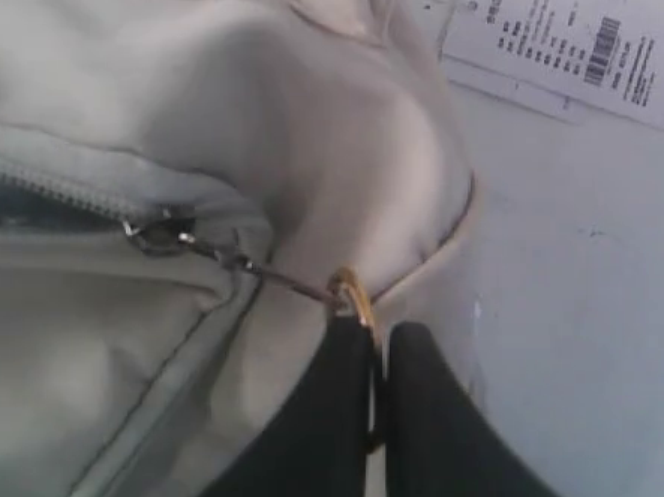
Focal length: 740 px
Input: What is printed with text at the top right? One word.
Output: Label
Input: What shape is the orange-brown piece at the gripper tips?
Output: It is a narrow, curved loop.
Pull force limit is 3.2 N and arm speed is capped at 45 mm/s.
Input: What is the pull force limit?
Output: 3.2 N
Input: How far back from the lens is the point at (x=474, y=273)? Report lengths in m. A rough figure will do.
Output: approx. 0.32 m
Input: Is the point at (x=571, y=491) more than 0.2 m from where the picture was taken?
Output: yes
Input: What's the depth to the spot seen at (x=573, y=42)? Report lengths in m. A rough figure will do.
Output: approx. 0.31 m
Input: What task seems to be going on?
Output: The gripper seems to be pulling a zipper on a fabric item.
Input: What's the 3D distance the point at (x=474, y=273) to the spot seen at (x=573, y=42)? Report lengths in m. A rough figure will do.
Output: approx. 0.11 m
